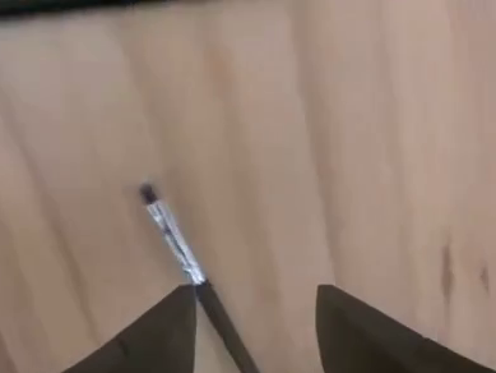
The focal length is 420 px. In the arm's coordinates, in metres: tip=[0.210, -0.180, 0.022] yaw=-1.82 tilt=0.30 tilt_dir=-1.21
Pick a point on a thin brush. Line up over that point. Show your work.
Thin brush: pixel (177, 244)
Going straight down, the gripper lands at: (226, 268)
Gap right in the image ≈ -0.016 m
Gap up in the image ≈ 0.009 m
Image right, in the arm's axes = (cos(yaw), sin(yaw)) = (cos(-1.82), sin(-1.82)) = (-0.247, -0.969)
Image up, in the arm's axes = (-sin(yaw), cos(yaw)) = (0.969, -0.247)
Move = gap right * image right + gap up * image up = -0.016 * (-0.247, -0.969) + 0.009 * (0.969, -0.247) = (0.013, 0.013) m
Target = tip + move = (0.210, -0.180) + (0.013, 0.013) = (0.223, -0.167) m
Distance to move = sqrt(0.013^2 + 0.013^2) = 0.018 m
Lined up before the move (within 0.02 m)? 0.018 < 0.02, so yes
